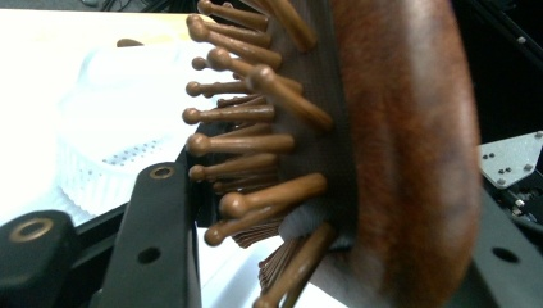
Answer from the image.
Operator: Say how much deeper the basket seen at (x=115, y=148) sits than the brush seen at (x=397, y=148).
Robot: 0.234 metres
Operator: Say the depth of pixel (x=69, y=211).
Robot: 0.228 metres
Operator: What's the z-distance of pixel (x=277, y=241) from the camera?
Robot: 0.325 metres
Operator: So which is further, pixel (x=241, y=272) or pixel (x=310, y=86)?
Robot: Pixel (x=241, y=272)
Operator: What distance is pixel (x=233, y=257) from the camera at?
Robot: 0.285 metres
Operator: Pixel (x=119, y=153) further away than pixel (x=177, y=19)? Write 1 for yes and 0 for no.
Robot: 0
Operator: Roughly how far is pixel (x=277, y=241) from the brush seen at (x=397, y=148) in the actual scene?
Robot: 0.296 metres
